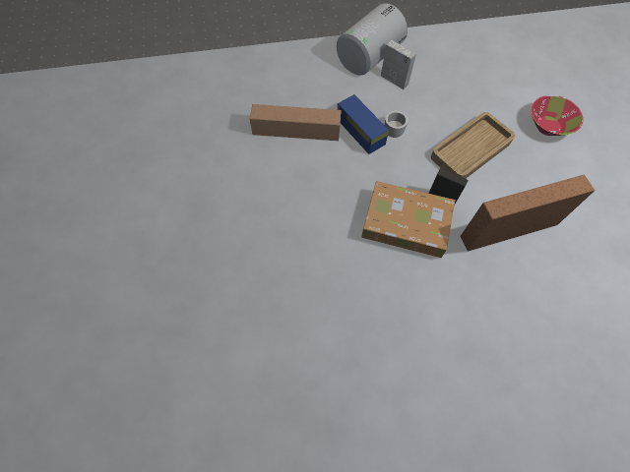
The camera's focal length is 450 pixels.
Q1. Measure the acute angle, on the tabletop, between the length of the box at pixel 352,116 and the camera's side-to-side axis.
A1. 55°

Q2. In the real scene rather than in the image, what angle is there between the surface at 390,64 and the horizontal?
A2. 90°

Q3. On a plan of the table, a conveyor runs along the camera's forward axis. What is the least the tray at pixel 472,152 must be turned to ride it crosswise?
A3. 39°

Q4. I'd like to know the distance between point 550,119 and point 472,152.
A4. 15 cm

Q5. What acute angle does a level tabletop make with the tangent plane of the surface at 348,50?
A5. 90°

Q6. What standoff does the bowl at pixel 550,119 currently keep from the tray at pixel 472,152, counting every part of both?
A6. 4 cm

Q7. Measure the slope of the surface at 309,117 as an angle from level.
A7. 1°

